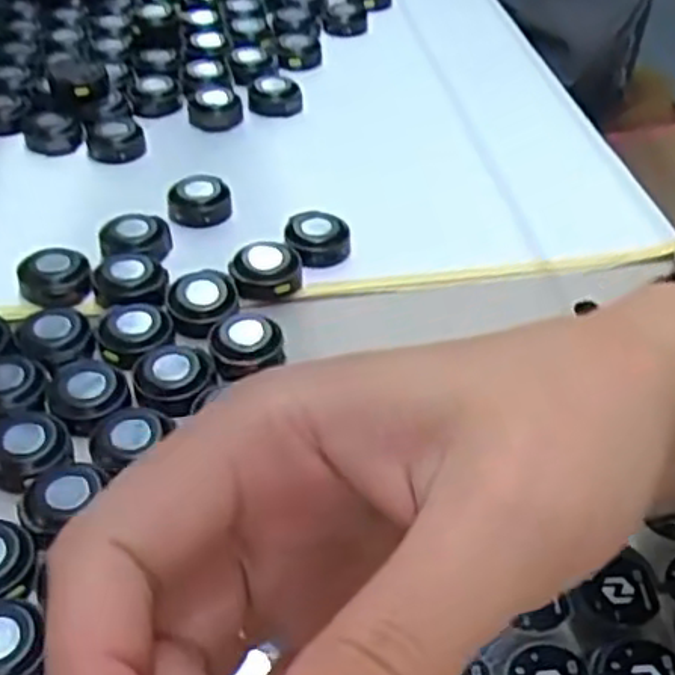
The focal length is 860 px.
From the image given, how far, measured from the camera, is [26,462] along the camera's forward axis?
0.289m

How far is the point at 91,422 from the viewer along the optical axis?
310 mm

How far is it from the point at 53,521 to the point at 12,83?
0.305 meters

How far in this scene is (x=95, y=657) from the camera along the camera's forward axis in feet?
0.384

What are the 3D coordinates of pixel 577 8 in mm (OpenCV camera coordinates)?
(270, -367, 1001)

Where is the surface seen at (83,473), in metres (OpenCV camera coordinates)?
(-0.084, 0.045, 0.286)

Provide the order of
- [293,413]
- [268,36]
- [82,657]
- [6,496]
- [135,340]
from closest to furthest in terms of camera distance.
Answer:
[82,657] < [293,413] < [6,496] < [135,340] < [268,36]

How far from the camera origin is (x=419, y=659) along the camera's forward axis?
0.117 metres

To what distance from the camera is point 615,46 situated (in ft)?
3.409

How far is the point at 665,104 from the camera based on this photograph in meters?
1.160

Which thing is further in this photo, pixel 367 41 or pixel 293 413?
pixel 367 41

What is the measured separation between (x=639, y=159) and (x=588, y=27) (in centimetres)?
16.0

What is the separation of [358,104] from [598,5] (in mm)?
552

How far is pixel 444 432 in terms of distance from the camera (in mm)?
145

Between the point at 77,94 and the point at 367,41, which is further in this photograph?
the point at 367,41

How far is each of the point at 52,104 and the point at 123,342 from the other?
0.637 feet

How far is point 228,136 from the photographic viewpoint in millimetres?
480

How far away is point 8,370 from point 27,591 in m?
0.091

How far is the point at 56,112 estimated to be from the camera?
463mm

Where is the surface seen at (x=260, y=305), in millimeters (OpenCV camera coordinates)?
(-32, -13, 368)

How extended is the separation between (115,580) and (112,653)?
0.45 inches

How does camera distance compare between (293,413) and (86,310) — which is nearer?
(293,413)

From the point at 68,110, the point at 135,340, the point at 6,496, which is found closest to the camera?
the point at 6,496
